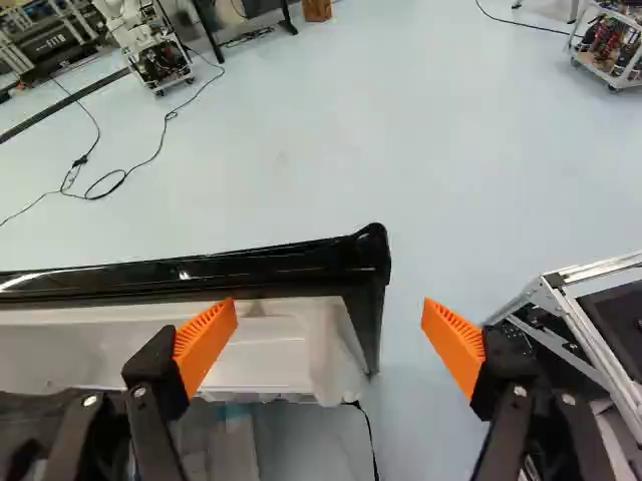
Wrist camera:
Work out how far the spot at x=257, y=107 is from the camera's viewpoint.
=> 2.009 meters.
What distance is the spot at x=412, y=228 from the camera at?
=> 1.125 meters.
Farther one, the spot at x=244, y=428 or the spot at x=439, y=114?
=> The spot at x=439, y=114.
How far away does the spot at x=202, y=314 sit from the point where this was shot?
=> 0.154 meters.
Where along the depth axis is the spot at x=131, y=37, counting from the camera?
=> 2.081 meters.
dist the spot at x=202, y=314 to the spot at x=439, y=114?
=> 1.880 meters.
